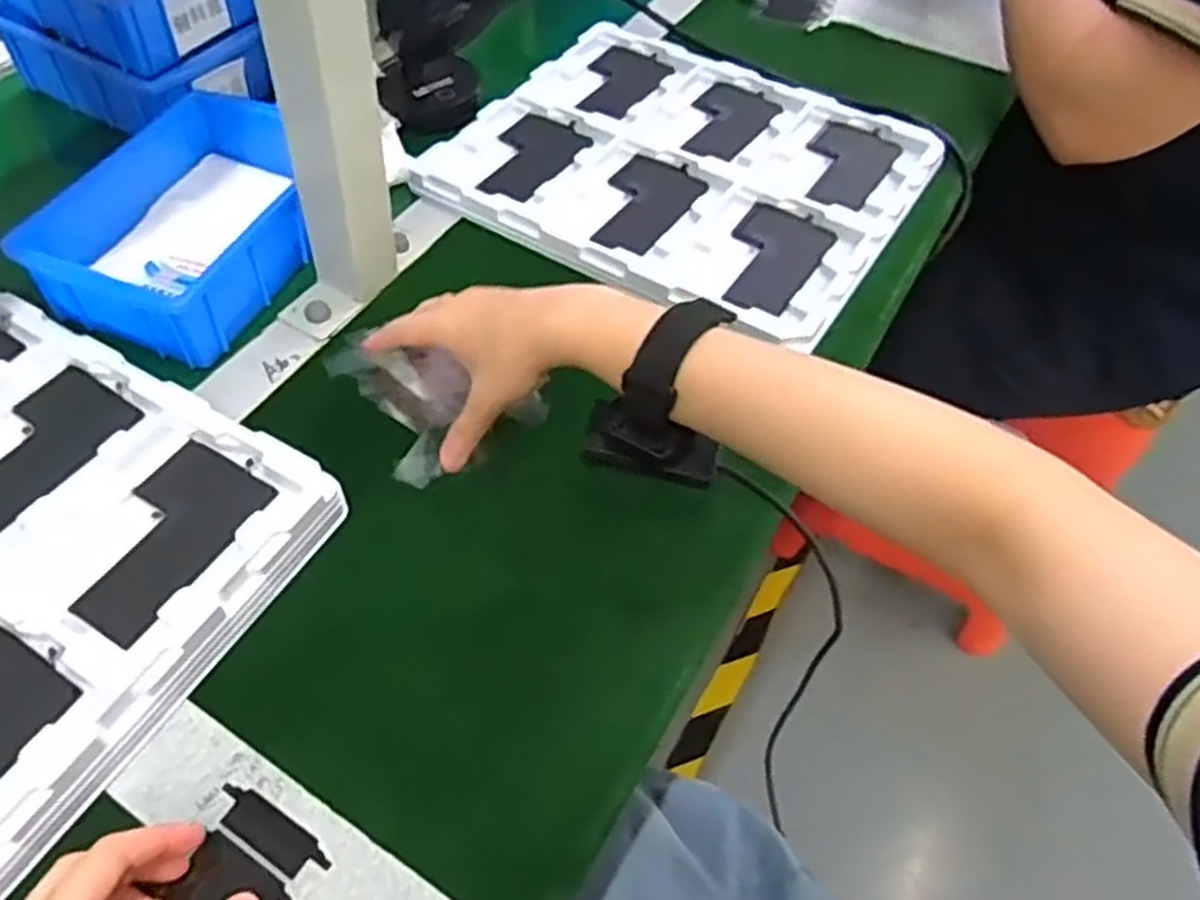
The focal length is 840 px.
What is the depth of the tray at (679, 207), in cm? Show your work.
Endpoints: (426, 148), (854, 295)
Real size ≈ 34.0 cm
Apparent size = sqrt((854 - 426)^2 + (295 - 148)^2) = 453 px
Depth = focal length * real size / apparent size = 840 * 34.0 / 453 = 63.0 cm
